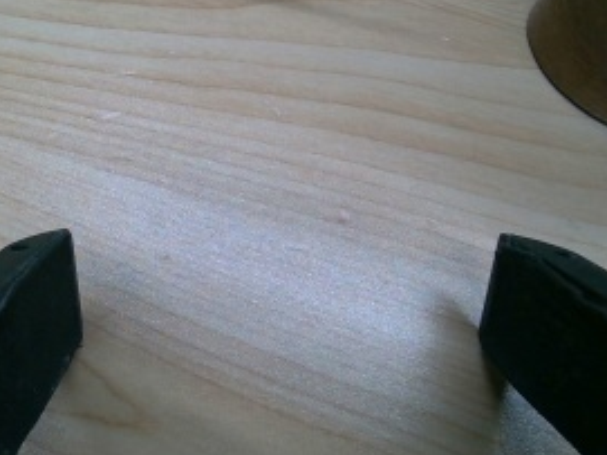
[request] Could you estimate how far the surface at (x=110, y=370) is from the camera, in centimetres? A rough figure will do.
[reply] 9
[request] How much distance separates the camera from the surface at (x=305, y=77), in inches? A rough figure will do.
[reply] 5
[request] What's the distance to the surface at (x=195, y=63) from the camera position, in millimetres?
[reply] 133
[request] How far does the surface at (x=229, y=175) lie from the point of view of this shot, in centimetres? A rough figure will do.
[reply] 12
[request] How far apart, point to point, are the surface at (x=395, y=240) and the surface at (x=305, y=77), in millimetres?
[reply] 52
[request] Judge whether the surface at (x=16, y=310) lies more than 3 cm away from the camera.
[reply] Yes.
